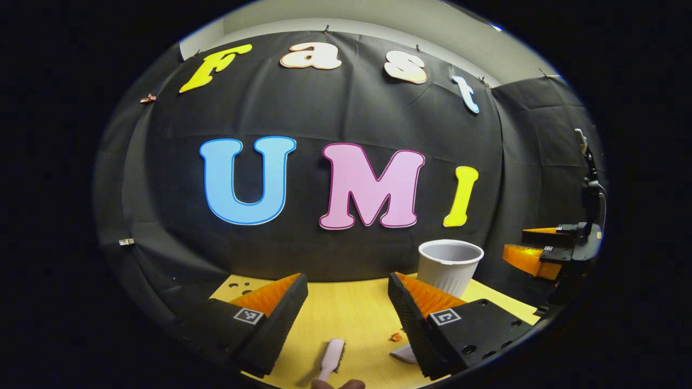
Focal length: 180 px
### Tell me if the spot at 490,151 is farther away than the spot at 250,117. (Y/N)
Y

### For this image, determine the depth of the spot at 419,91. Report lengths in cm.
51.1

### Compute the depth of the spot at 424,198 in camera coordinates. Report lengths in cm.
61.5

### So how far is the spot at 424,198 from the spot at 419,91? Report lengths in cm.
49.4

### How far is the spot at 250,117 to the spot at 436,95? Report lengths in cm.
71.3

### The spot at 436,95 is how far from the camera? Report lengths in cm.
52.7

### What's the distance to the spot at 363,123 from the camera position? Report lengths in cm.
51.0

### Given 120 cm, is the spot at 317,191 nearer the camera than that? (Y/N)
Y

